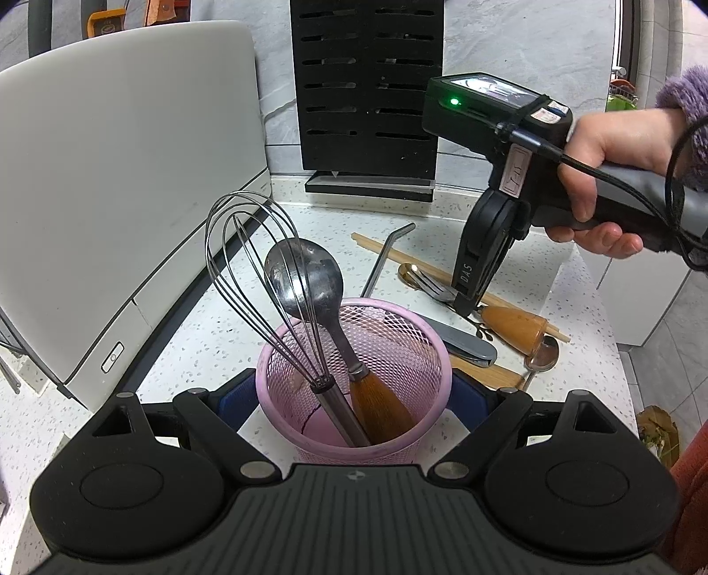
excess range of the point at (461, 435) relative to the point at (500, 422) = 5 inches
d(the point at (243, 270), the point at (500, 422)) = 13 inches
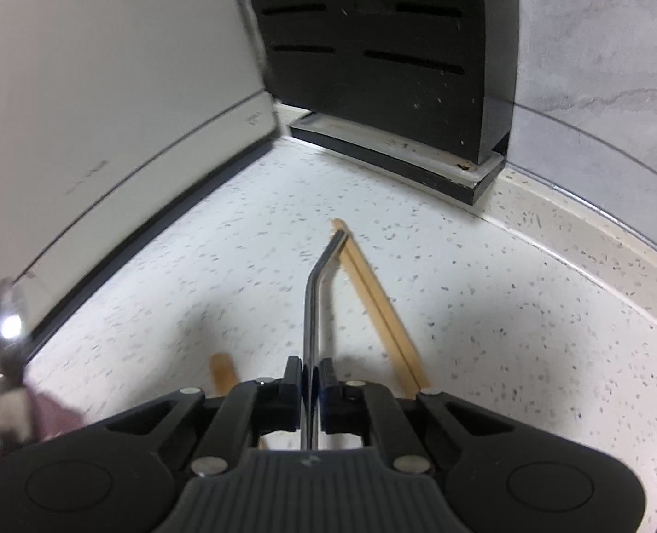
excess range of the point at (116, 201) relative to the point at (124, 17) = 3 inches
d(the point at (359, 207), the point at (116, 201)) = 8 inches
